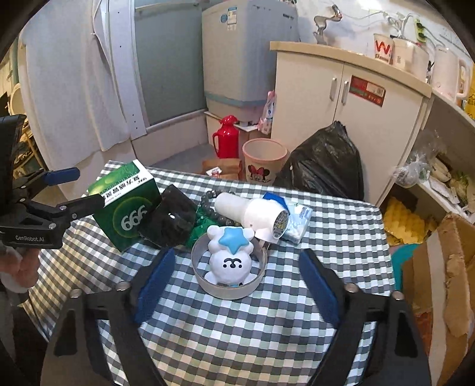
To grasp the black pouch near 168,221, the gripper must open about 6 centimetres.
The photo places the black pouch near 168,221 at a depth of 20 centimetres.
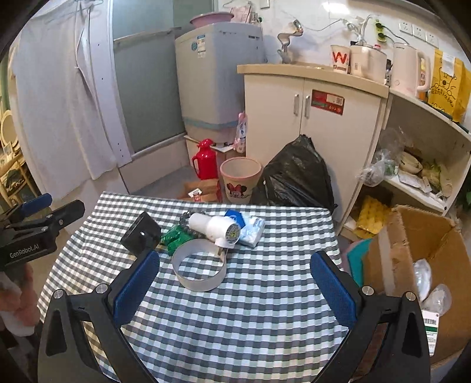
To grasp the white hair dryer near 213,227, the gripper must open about 4 centimetres.
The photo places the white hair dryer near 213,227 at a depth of 27 centimetres.
